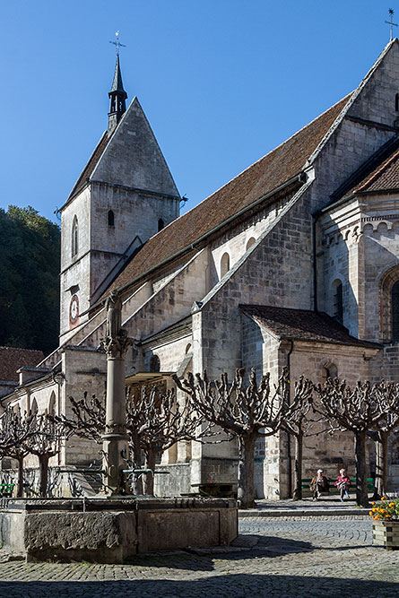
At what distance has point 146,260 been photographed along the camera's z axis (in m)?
41.5

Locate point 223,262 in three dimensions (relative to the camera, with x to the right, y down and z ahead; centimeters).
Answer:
(98, -149, 3203)

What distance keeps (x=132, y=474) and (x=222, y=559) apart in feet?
11.0

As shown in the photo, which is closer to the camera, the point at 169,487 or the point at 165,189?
the point at 169,487

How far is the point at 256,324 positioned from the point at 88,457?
1036cm

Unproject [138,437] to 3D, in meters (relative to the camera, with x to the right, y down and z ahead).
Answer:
(-1.71, 3.87, 22.06)

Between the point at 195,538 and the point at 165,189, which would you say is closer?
the point at 195,538

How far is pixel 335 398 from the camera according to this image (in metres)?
20.8

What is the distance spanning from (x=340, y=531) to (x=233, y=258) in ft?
59.3

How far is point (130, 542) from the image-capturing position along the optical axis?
1034cm

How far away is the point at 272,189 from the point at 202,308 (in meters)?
6.74

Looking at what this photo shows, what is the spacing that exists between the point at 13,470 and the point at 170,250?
1278cm

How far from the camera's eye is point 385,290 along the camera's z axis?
26.3 m

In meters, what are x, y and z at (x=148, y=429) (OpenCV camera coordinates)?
(-1.42, 3.62, 21.94)

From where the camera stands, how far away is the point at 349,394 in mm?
21453

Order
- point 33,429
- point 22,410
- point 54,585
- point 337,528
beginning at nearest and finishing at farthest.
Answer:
point 54,585 → point 337,528 → point 33,429 → point 22,410

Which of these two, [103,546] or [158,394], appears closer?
[103,546]

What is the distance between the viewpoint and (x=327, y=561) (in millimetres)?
10375

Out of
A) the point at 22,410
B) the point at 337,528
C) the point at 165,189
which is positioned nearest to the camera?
the point at 337,528

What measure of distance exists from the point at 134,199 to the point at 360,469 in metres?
32.7

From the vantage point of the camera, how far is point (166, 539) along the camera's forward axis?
35.7ft

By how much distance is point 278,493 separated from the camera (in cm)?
2272

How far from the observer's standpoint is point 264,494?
23422 mm
